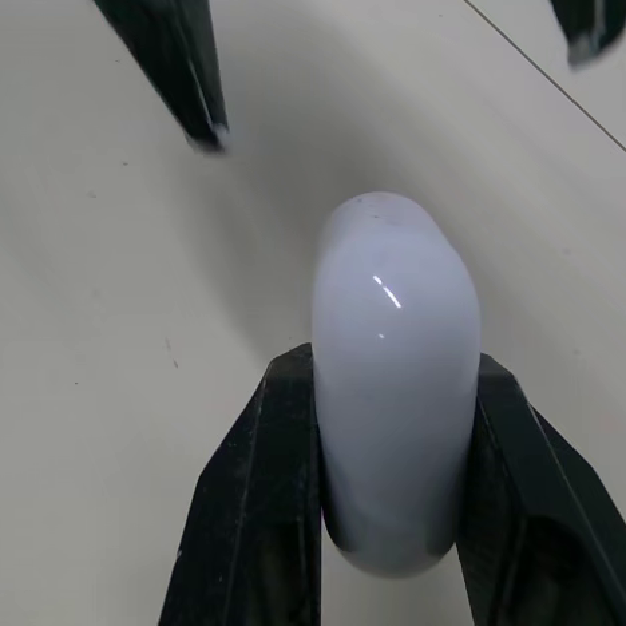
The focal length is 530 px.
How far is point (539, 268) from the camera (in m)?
0.185
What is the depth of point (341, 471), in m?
0.065
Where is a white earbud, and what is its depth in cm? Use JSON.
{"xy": [395, 317], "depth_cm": 6.1}
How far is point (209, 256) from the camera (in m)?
0.160
